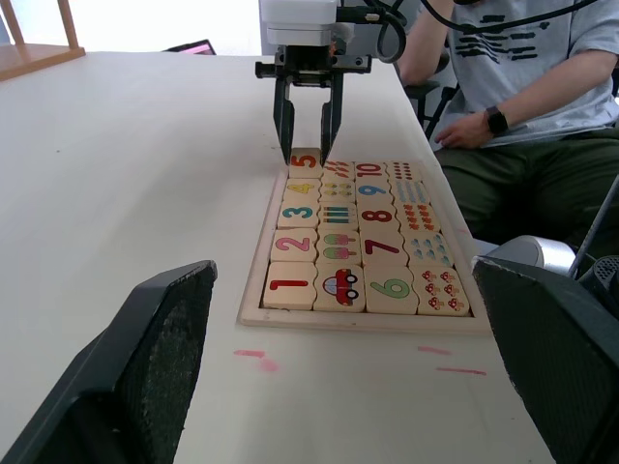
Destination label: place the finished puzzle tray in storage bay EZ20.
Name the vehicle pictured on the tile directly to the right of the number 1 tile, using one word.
Car
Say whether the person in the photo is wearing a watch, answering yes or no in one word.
Yes
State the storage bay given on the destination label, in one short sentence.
The storage bay is EZ20.
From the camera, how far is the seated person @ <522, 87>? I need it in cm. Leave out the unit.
94.9
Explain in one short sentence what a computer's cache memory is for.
Cache memory keeps frequently used data close to the processor so it can be accessed quickly.
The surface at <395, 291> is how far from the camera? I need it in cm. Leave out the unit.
21.4
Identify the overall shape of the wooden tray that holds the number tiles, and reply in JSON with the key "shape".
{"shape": "rectangle"}
